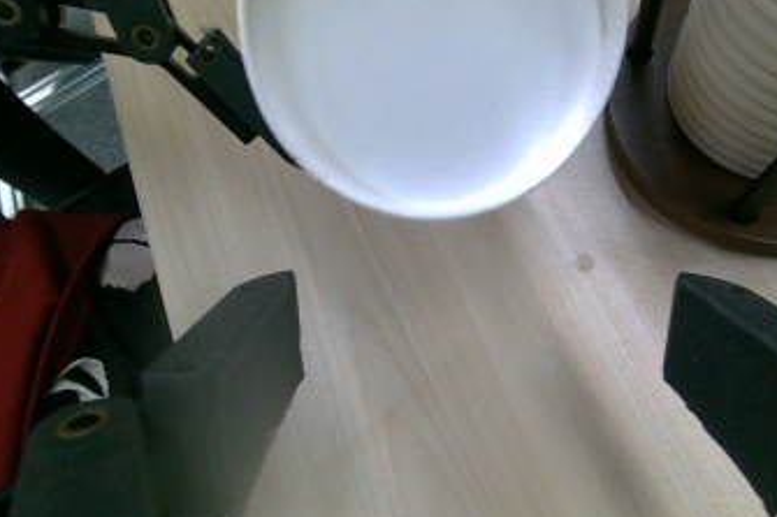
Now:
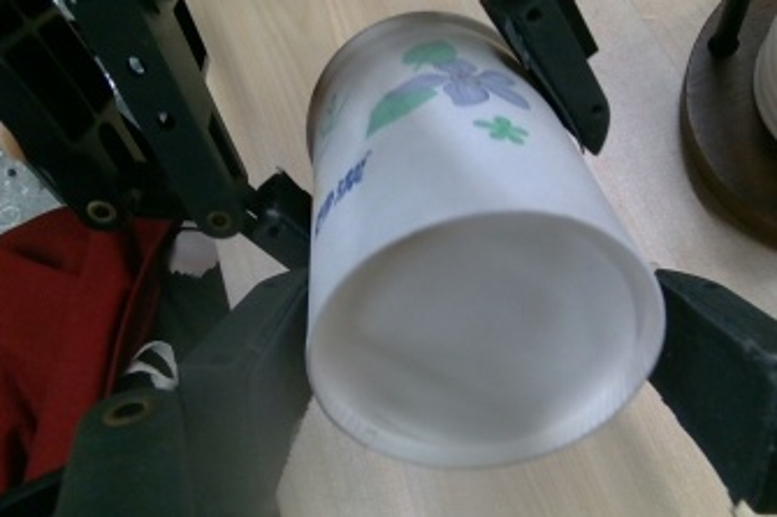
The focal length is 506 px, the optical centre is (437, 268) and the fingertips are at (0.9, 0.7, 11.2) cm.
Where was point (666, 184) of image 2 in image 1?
[594, 181]
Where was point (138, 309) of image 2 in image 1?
[64, 324]
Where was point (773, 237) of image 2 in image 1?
[689, 227]
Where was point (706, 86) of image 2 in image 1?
[626, 90]
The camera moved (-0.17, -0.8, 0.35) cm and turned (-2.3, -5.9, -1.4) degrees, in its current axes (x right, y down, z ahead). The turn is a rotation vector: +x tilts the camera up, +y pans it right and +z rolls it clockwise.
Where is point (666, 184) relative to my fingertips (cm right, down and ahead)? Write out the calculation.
In image 1: (594, 181)
Lens distortion: small
Without the rotation = (594, 181) rotated by (2.3, 5.9, 1.4) degrees = (657, 161)
Disparity in y = 161 - 184 = -23 px
Pixels from centre = 161 - 268 = -107 px
Depth = (focal length * move down - pixels from centre * move ahead) / disparity = (506 * (-0.8) - (-107) * 0.35) / (-23) = (-404.8 - (-37.45)) / (-23) = -367.35 / (-23) = 16.0 cm
Right of the camera = (x - centre x) * depth / focal length = (666 - 437) * 16.0 / 506 = 7.2 cm
Down from the camera = (y - centre y) * depth / focal length = (184 - 268) * 16.0 / 506 = -2.7 cm
Offset = (right, down, depth) - fingertips = (7.2, -2.7, 16.0) - (0.9, 0.7, 11.2) = (6.3, -3.4, 4.8) cm
Is that point where the fingertips would close? no
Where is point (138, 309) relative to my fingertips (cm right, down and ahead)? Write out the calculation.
In image 1: (64, 324)
Lens distortion: small
Without the rotation = (64, 324) rotated by (2.3, 5.9, 1.4) degrees = (139, 293)
Disparity in y = 293 - 309 = -16 px
Pixels from centre = 293 - 268 = 25 px
Depth = (focal length * move down - pixels from centre * move ahead) / disparity = (506 * (-0.8) - 25 * 0.35) / (-16) = (-404.8 - 8.75) / (-16) = -413.55 / (-16) = 25.8 cm
Right of the camera: about -15.4 cm
Down from the camera: about 2.1 cm
Offset = (right, down, depth) - fingertips = (-15.4, 2.1, 25.8) - (0.9, 0.7, 11.2) = (-16.3, 1.4, 14.6) cm
Is that point where the fingertips would close? no
